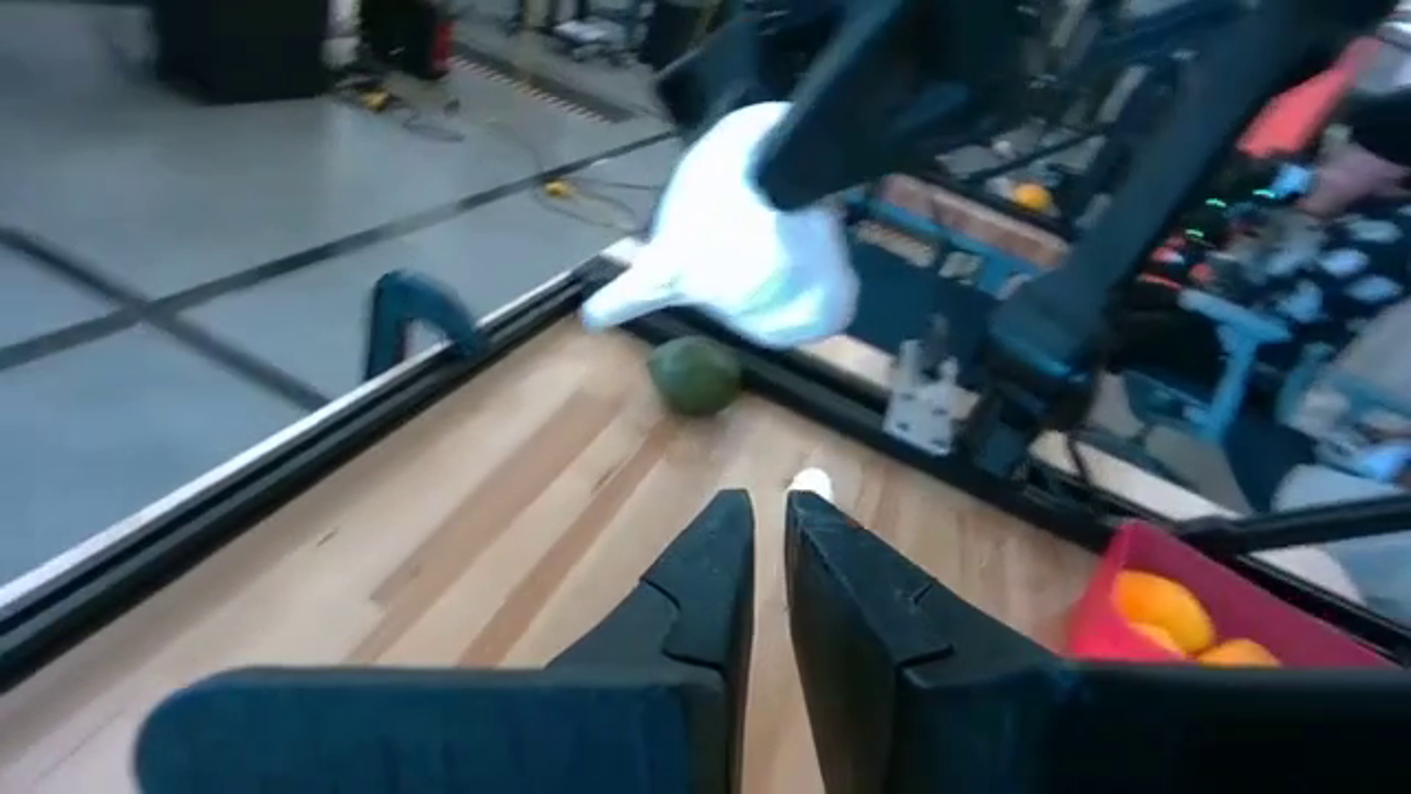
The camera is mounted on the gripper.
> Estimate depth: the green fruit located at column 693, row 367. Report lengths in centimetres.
Estimated at 52 centimetres.
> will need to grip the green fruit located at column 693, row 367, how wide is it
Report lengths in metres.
I'd put it at 0.07 metres.
